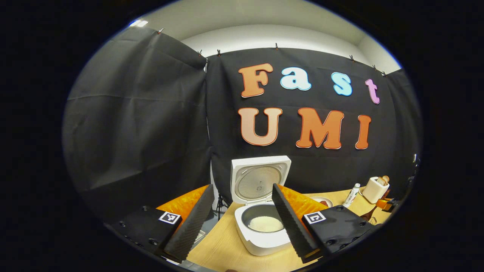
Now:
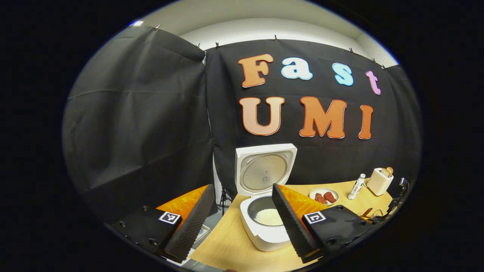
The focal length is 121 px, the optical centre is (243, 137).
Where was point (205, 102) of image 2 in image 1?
[205, 111]
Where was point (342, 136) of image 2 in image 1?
[338, 146]
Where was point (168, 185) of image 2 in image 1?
[166, 190]
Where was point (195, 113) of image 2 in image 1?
[194, 121]
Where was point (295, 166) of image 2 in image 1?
[289, 177]
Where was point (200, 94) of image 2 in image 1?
[201, 102]
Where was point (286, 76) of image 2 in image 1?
[285, 87]
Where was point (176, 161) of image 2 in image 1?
[174, 167]
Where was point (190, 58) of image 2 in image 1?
[191, 65]
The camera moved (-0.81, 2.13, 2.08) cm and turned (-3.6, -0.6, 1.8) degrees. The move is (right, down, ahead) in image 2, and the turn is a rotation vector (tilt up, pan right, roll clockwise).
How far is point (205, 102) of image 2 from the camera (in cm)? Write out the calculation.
Same point in image 1: (205, 111)
Lens distortion: too large to triangulate
Estimated depth ~ 91.8 cm
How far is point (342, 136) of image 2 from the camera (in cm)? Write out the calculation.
Same point in image 1: (338, 146)
Lens distortion: too large to triangulate
Estimated depth ~ 67.5 cm
